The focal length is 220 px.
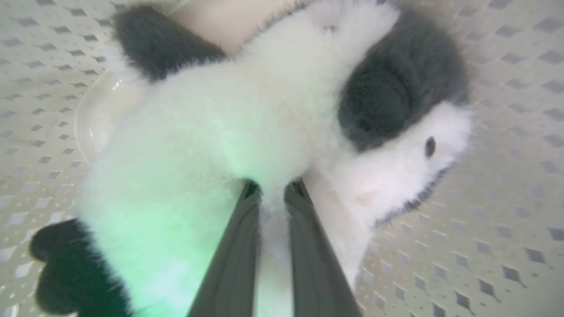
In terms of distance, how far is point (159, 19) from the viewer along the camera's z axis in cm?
13.6

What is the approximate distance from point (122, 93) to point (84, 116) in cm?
3.4

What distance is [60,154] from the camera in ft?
0.504

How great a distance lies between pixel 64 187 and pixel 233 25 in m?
0.172

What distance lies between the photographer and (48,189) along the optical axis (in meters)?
0.142

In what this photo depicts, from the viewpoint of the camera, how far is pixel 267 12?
0.504 ft

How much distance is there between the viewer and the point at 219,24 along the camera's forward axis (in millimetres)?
156

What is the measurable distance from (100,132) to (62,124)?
25 mm

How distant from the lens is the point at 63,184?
0.152 meters

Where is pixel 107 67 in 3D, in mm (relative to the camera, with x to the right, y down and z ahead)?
(-127, -64, 155)

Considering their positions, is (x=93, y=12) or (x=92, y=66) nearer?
(x=93, y=12)

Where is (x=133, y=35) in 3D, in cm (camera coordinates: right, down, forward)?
(-9.2, -7.4, 13.2)

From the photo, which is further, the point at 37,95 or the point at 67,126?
the point at 67,126

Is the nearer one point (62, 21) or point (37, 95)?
point (62, 21)

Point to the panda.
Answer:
(264, 119)

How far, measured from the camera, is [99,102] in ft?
0.550

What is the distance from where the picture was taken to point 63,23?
0.110 metres

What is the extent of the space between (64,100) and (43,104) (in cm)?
1.3
